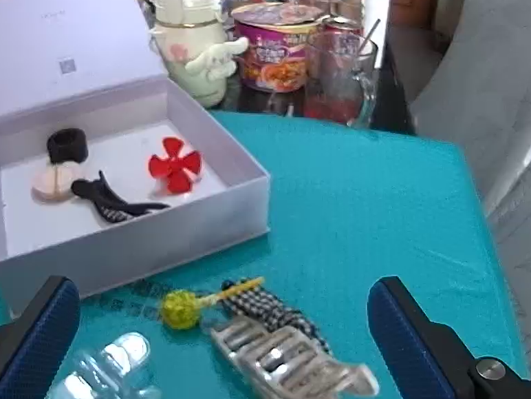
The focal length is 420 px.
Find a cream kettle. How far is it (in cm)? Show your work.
Pixel: (189, 33)
Edges: (160, 53), (222, 14)
Apparent size = sqrt((222 - 160)**2 + (53 - 14)**2) = 73 px
Real size ~ 8.8 cm
Depth = focal length * real size / apparent size = 420 * 8.8 / 73 = 50.6 cm
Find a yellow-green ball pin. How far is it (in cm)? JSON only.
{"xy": [181, 310], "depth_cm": 26.1}
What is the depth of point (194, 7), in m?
0.47
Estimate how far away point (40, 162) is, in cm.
43.9
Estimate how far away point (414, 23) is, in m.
3.58
